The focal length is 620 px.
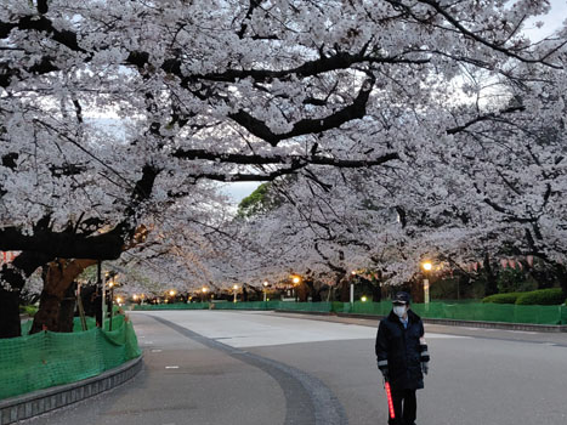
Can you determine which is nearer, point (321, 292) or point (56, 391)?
point (56, 391)

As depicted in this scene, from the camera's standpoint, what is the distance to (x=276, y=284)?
230ft

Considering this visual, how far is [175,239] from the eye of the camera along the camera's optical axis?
19.1 m

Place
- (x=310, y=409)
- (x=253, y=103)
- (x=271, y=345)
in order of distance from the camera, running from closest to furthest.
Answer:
(x=310, y=409) < (x=253, y=103) < (x=271, y=345)

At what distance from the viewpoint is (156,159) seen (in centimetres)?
1157

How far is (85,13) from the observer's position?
26.4 ft

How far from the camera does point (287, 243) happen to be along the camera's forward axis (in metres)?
44.9

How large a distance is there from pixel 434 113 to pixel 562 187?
16675 millimetres

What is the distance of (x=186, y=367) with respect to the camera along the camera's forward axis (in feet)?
52.8

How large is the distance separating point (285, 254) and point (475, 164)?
23.4 m

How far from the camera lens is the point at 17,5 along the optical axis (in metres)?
6.08

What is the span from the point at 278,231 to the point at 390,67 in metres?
34.4

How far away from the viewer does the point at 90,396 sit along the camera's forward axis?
11382 mm

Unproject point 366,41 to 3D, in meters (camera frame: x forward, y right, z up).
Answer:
(7.45, 0.99, 2.04)

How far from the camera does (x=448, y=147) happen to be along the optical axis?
536 inches

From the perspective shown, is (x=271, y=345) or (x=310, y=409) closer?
(x=310, y=409)

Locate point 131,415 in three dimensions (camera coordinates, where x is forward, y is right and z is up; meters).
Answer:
(9.12, -2.25, -3.01)

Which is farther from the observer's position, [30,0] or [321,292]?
[321,292]

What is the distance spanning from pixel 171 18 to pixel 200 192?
13801 mm

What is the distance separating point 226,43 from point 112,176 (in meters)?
6.02

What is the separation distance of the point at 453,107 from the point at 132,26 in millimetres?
9346

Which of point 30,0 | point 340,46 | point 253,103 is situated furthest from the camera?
point 253,103

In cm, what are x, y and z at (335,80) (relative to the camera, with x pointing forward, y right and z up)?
(1182, 99, 250)
